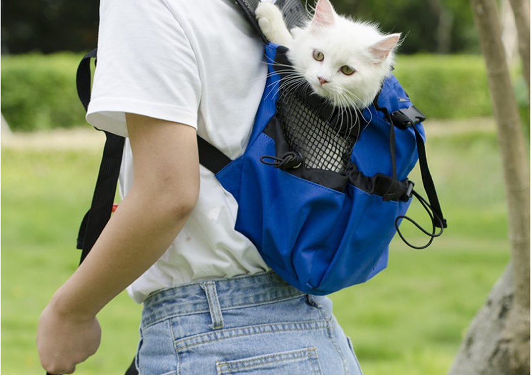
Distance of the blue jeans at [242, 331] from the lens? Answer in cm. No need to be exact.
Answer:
138 cm
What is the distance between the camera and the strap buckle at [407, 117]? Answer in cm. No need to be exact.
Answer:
142 cm
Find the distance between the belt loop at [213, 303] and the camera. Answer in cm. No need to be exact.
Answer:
138 cm
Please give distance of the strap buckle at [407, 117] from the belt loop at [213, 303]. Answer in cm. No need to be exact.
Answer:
34 cm
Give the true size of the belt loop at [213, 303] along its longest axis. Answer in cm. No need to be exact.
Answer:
6 cm
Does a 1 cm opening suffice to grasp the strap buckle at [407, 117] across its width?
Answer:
no
